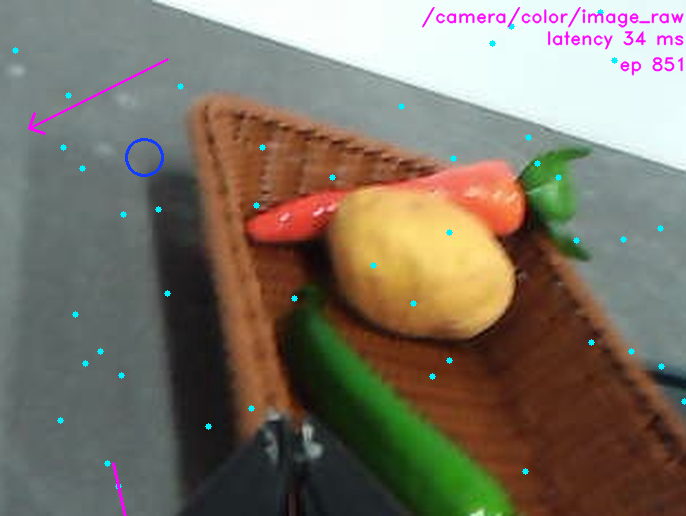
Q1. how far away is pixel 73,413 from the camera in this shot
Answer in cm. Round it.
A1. 35 centimetres

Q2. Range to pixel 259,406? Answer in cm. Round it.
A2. 30 centimetres

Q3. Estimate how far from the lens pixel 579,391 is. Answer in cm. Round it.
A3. 45 centimetres

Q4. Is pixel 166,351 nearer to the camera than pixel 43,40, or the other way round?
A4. pixel 166,351

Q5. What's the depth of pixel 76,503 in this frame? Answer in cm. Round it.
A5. 32 centimetres

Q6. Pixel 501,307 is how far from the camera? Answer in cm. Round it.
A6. 46 centimetres

